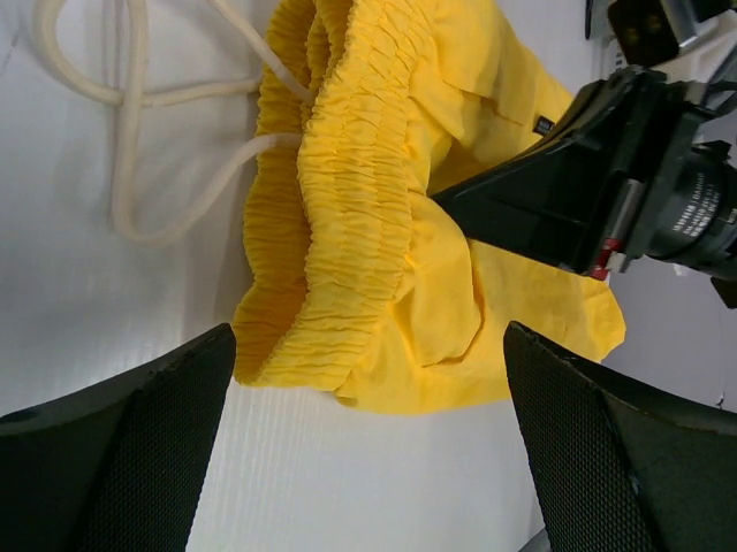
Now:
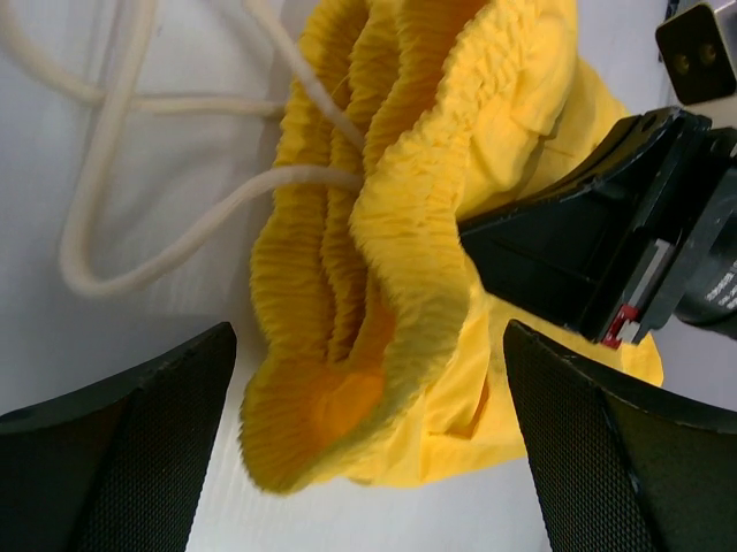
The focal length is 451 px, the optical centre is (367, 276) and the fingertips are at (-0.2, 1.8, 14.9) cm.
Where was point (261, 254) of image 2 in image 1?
[250, 208]
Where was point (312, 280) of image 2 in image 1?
[295, 230]
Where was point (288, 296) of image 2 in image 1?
[273, 242]
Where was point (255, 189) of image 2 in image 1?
[244, 155]
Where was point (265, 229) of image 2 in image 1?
[252, 187]
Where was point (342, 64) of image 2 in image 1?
[302, 54]
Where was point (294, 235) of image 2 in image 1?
[275, 192]
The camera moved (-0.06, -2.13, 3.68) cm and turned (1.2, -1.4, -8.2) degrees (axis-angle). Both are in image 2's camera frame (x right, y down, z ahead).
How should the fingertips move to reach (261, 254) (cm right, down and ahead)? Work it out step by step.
In image 1: (250, 208)
Lens distortion: small
Without the rotation = (250, 208) rotated by (-1.2, 1.4, 8.2) degrees = (272, 203)
Shift in y = 203 - 254 = -51 px
Pixels from centre = 203 - 276 = -73 px
Depth = (focal length * move down - pixels from centre * move ahead) / shift = (451 * (-2.13) - (-73) * 3.68) / (-51) = (-960.63 - (-268.64)) / (-51) = -691.99 / (-51) = 13.6 cm
Right of the camera = (x - centre x) * depth / focal length = (261 - 367) * 13.6 / 451 = -3.2 cm
Down from the camera = (y - centre y) * depth / focal length = (254 - 276) * 13.6 / 451 = -0.7 cm
Offset = (right, down, depth) - fingertips = (-3.2, -0.7, 13.6) - (-0.2, 1.8, 14.9) = (-3.0, -2.5, -1.3) cm
Would the fingertips close on that exact spot? no
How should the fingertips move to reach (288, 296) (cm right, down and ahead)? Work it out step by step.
In image 1: (273, 242)
Lens distortion: small
Without the rotation = (273, 242) rotated by (-1.2, 1.4, 8.2) degrees = (290, 239)
Shift in y = 239 - 296 = -57 px
Pixels from centre = 239 - 276 = -37 px
Depth = (focal length * move down - pixels from centre * move ahead) / shift = (451 * (-2.13) - (-37) * 3.68) / (-57) = (-960.63 - (-136.16)) / (-57) = -824.47 / (-57) = 14.5 cm
Right of the camera = (x - centre x) * depth / focal length = (288 - 367) * 14.5 / 451 = -2.5 cm
Down from the camera = (y - centre y) * depth / focal length = (296 - 276) * 14.5 / 451 = 0.6 cm
Offset = (right, down, depth) - fingertips = (-2.5, 0.6, 14.5) - (-0.2, 1.8, 14.9) = (-2.3, -1.2, -0.4) cm
Would the fingertips close on that exact spot? maybe
